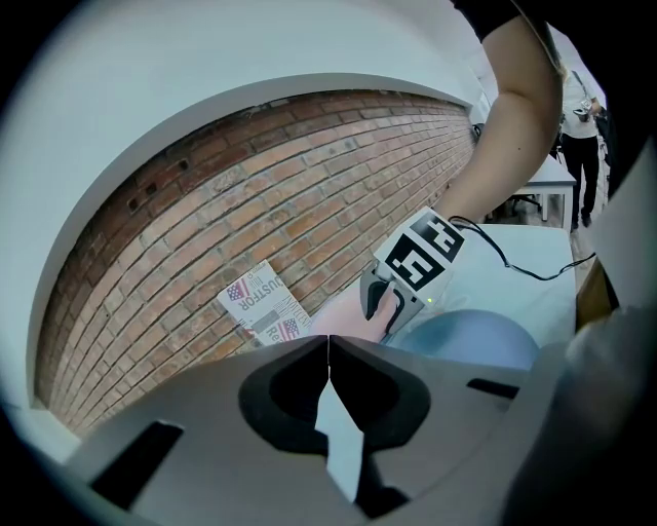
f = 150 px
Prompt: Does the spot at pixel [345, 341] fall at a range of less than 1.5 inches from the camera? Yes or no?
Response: No.

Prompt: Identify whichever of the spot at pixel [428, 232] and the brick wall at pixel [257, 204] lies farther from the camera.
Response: The brick wall at pixel [257, 204] lies farther out.

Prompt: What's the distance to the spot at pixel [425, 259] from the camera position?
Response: Around 139 millimetres.

